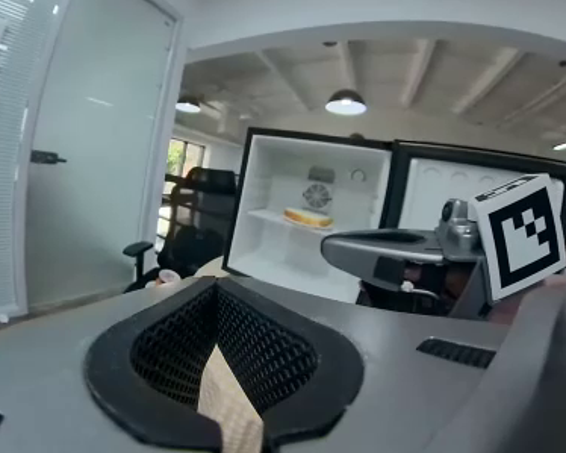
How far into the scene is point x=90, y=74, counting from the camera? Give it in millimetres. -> roughly 851 millimetres
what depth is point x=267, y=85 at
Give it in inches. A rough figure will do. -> roughly 118 inches
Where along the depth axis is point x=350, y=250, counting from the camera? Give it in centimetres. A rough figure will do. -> roughly 21 centimetres
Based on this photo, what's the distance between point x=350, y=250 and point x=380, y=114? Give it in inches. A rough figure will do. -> roughly 137 inches
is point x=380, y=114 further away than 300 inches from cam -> no
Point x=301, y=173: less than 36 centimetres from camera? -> no
